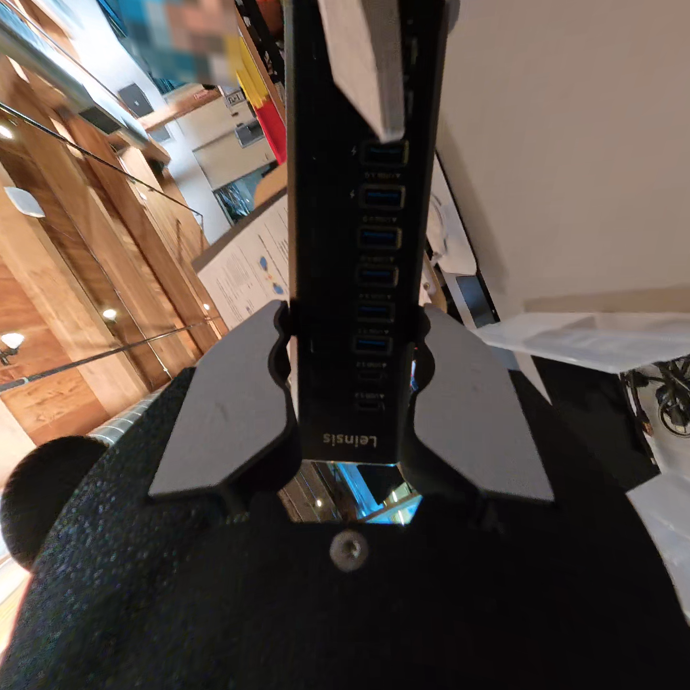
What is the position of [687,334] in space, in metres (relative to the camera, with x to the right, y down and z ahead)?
(0.226, -0.008, 0.204)

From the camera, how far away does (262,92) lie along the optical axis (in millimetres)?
1601

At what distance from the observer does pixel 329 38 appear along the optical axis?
0.258 ft

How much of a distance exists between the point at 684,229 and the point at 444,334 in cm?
23.4

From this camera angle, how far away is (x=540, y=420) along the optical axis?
0.246ft

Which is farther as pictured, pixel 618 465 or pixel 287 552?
pixel 618 465

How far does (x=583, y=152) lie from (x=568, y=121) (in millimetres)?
28

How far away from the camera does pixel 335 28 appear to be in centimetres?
7.5

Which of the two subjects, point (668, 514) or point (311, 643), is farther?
point (668, 514)

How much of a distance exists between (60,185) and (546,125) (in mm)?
5416

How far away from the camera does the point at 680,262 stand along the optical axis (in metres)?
0.22

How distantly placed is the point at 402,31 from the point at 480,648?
143 mm

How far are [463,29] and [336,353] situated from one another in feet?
1.25

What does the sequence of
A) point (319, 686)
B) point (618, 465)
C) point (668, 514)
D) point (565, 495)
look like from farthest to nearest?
point (618, 465) → point (668, 514) → point (565, 495) → point (319, 686)

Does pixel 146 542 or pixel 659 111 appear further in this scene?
pixel 659 111

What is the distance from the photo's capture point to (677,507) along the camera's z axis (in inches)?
11.75

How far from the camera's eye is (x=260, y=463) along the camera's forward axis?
2.68 inches

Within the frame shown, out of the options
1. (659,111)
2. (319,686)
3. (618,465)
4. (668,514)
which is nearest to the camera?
(319,686)

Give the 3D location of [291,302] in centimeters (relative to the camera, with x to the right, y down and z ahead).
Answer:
(-2.0, -1.7, 12.3)

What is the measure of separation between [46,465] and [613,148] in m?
1.37

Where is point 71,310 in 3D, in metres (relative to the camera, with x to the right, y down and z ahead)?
(-2.547, -0.336, 3.028)

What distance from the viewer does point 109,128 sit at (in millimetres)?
4517

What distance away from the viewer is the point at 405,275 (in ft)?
0.38
